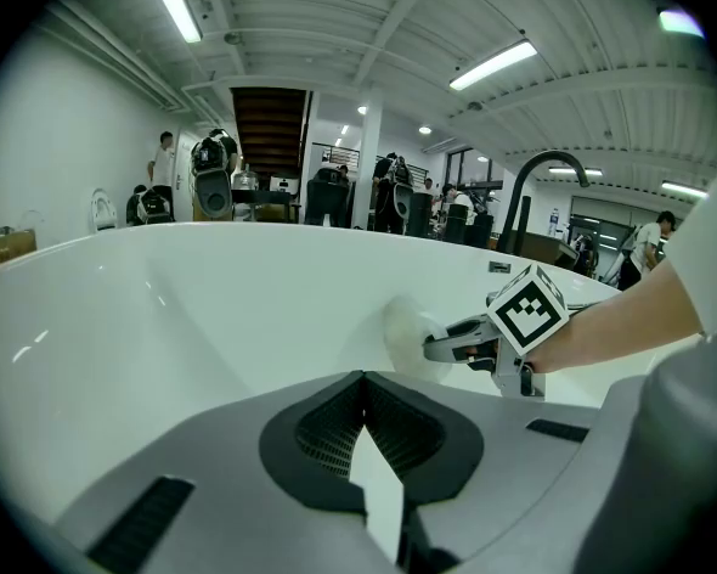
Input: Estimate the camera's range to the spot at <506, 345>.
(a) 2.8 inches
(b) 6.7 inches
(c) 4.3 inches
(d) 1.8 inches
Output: (b)
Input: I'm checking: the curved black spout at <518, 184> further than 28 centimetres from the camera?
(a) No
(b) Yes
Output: (b)
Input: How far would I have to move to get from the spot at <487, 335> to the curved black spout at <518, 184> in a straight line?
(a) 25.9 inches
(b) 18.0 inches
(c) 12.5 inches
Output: (b)
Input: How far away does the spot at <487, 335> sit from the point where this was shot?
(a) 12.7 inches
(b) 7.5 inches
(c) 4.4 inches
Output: (b)
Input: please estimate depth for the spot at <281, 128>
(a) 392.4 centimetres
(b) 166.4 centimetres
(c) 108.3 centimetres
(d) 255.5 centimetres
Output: (d)
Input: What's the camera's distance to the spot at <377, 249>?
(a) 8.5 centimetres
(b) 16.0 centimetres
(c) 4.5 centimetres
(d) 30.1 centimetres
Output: (d)
